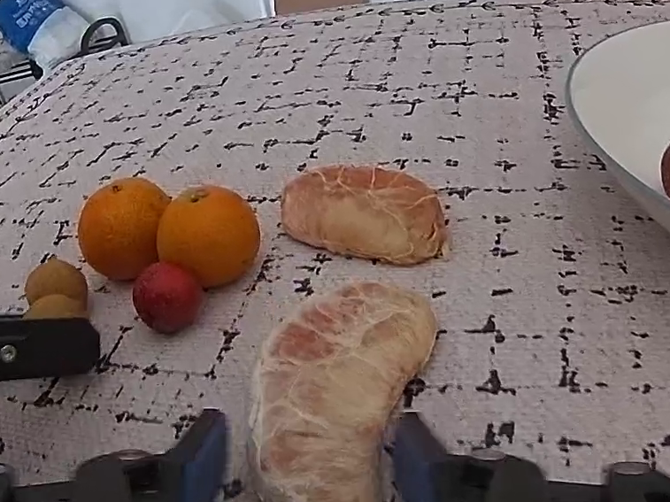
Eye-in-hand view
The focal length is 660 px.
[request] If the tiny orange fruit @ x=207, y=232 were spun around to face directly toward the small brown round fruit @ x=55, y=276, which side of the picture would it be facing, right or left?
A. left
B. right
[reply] A
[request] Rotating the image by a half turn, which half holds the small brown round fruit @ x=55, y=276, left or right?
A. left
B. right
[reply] B
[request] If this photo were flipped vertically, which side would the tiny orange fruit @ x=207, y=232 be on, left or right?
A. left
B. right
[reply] A
